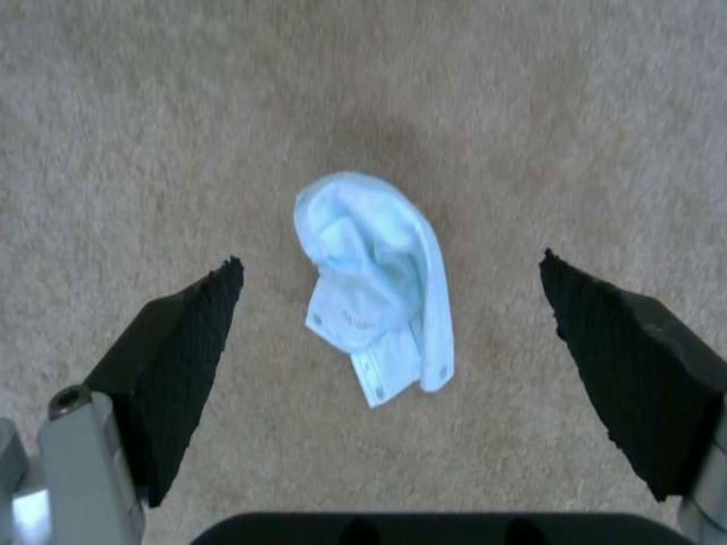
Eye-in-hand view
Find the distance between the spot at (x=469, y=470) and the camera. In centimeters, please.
27.0 centimeters
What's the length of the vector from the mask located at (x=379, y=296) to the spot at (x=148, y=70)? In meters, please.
0.180 meters
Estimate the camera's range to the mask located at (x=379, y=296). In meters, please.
0.222 meters
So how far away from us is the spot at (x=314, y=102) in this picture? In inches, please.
9.5 inches
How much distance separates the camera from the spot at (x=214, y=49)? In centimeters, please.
23.4 centimeters
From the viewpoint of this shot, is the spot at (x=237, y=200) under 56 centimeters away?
yes
